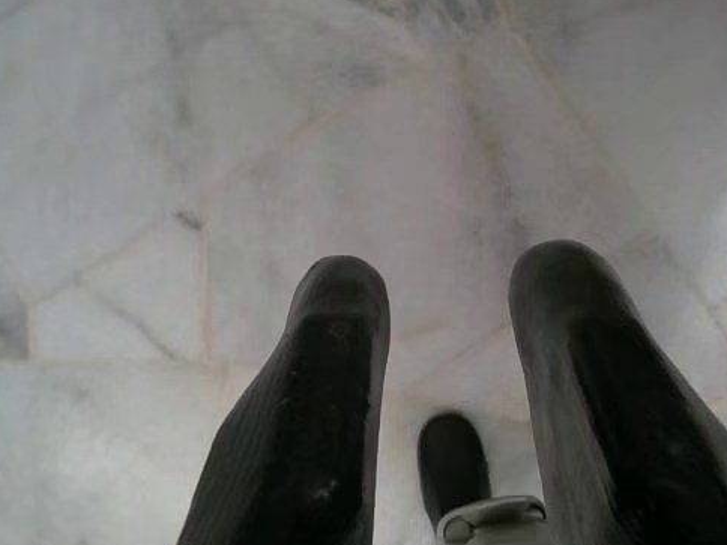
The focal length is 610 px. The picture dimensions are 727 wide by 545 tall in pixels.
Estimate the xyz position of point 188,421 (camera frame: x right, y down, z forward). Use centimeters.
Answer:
(-18.9, 16.1, 68.1)

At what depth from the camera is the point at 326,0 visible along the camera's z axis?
2.344 ft

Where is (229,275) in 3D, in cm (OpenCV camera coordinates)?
(-14.8, 0.3, 69.0)

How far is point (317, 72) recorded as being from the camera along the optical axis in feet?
2.315

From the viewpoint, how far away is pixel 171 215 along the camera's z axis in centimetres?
70.3

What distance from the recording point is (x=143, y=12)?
0.735 m

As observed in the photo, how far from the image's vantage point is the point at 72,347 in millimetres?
700

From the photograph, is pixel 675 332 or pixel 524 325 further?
pixel 675 332

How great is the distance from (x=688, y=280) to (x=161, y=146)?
61.6cm

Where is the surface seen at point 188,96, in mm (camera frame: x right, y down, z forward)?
(-202, -204, 717)

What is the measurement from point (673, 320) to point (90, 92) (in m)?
0.717

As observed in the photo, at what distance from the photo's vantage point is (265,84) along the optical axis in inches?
27.93

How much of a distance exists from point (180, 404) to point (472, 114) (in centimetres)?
45.7

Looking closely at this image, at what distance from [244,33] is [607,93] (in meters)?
0.430

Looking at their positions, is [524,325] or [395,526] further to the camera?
[395,526]

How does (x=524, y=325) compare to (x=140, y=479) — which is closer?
(x=524, y=325)

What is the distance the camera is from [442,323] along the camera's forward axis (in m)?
0.665

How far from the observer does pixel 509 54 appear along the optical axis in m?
0.691

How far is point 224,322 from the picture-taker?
68.6 cm

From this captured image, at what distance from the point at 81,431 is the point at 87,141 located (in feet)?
1.071

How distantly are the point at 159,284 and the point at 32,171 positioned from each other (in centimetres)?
20.4
